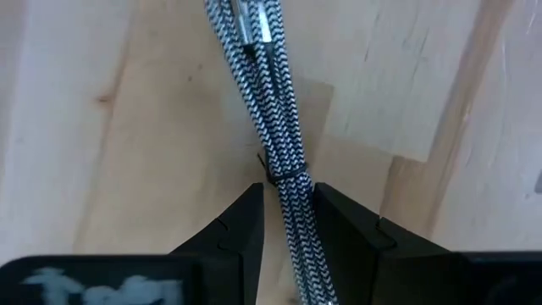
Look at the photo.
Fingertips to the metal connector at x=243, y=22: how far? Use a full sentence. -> The gap between the jaw tips and the metal connector at x=243, y=22 is about 6.7 cm.
